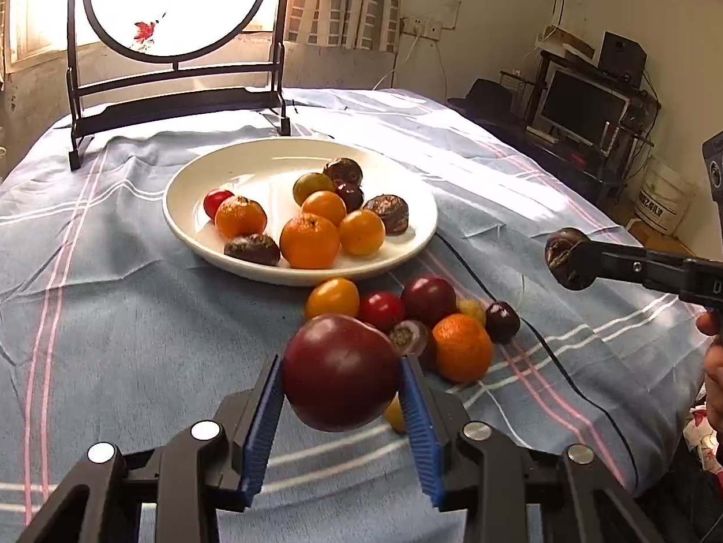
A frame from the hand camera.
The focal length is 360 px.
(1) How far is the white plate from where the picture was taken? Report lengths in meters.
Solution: Approx. 0.287 m
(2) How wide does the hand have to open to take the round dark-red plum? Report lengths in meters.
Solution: Approx. 0.038 m
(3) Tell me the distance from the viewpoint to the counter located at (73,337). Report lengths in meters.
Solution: Approx. 0.197 m
